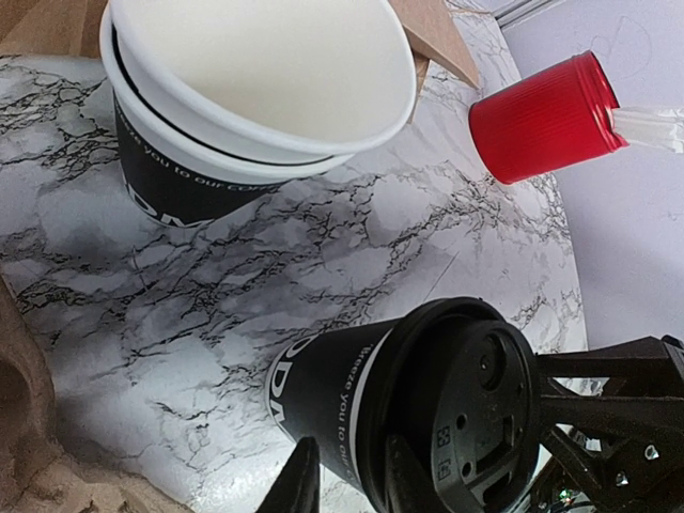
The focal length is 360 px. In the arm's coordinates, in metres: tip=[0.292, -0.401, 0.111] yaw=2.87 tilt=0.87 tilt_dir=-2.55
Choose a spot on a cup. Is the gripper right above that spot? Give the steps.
Cup: at (342, 390)
Going straight down, the gripper lands at: (232, 396)
Error right in the image ≈ 0.008 m
Error up in the image ≈ 0.016 m
Image right, in the arm's axes = (cos(yaw), sin(yaw)) = (cos(2.87), sin(2.87)) = (-0.963, 0.268)
Image up, in the arm's axes = (-sin(yaw), cos(yaw)) = (-0.268, -0.963)
Move = error right * image right + error up * image up = 0.008 * (-0.963, 0.268) + 0.016 * (-0.268, -0.963) = (-0.012, -0.013) m
Goal = tip + move = (0.292, -0.401) + (-0.012, -0.013) = (0.280, -0.414) m
Length of the move = sqrt((-0.012)^2 + (-0.013)^2) = 0.018 m
Lined up (within 0.02 m)? 0.018 < 0.02, so yes
